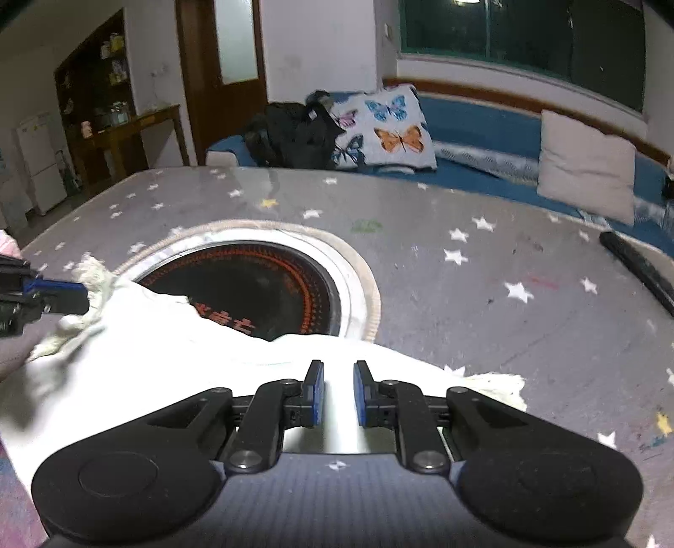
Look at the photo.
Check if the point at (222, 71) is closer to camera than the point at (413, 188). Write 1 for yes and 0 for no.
0
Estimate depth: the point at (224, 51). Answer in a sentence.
By my estimate, the point at (224, 51) is 1966 millimetres from the camera.
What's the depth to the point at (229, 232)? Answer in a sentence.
The distance between the lens and the point at (229, 232) is 360 millimetres.
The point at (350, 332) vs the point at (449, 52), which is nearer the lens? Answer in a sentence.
Between the point at (350, 332) and the point at (449, 52), the one that comes first in depth is the point at (350, 332).
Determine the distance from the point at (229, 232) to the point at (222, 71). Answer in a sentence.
From the point at (229, 232) to the point at (222, 71) it is 2693 millimetres.
